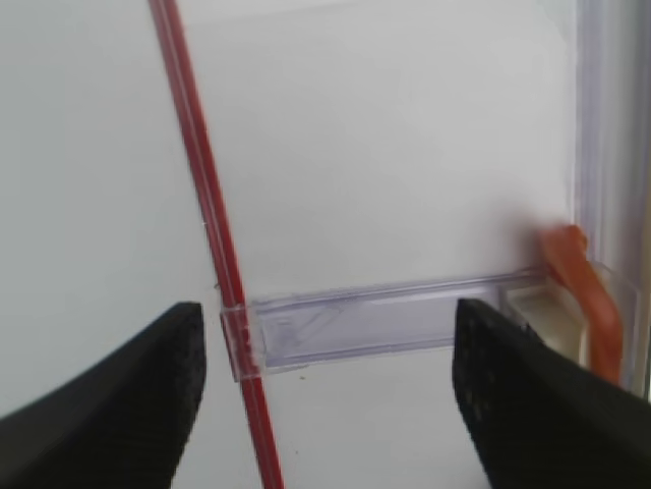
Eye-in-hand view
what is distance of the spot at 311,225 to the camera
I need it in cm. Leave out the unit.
22.6
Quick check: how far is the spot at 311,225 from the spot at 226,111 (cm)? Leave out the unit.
6.2
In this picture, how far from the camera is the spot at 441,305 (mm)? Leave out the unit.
240
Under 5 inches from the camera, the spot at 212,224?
no
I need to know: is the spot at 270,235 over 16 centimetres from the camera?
yes
